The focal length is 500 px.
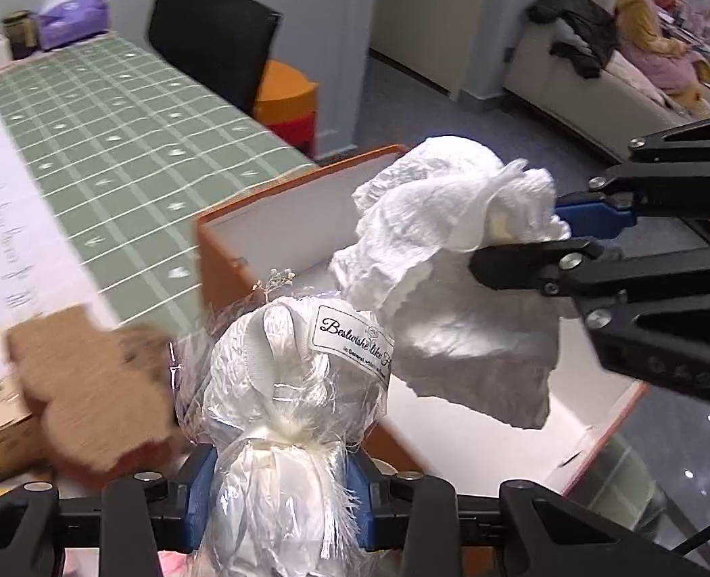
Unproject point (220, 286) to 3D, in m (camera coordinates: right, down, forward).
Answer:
(-0.096, -0.002, 0.350)

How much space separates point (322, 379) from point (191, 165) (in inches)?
19.74

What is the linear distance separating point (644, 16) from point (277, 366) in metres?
3.33

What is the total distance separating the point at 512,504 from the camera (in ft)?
0.29

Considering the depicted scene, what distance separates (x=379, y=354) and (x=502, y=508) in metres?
0.07

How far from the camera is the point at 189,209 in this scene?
0.52m

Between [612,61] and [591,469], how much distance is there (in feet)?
8.09

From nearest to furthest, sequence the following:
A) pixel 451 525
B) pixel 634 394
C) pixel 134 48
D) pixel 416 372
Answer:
1. pixel 451 525
2. pixel 416 372
3. pixel 634 394
4. pixel 134 48

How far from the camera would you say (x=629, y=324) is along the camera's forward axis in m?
0.12

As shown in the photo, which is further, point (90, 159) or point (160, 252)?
point (90, 159)

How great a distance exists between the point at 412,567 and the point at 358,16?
5.598 ft

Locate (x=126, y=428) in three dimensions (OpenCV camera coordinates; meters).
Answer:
(-0.126, 0.077, 0.253)

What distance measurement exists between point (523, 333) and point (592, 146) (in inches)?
100.09

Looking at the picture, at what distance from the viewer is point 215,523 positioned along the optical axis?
0.11 metres

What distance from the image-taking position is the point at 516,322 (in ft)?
0.58

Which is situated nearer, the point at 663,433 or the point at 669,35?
the point at 663,433

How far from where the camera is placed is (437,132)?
2.25 m

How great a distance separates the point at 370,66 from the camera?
2.68 metres

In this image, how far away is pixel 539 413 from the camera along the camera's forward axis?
0.623 feet

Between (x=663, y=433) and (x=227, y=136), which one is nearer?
(x=227, y=136)

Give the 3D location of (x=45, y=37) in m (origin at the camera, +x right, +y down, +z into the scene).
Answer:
(-0.603, -0.536, 0.796)

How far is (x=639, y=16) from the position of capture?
7.764 ft

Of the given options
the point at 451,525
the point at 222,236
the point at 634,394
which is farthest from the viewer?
the point at 222,236
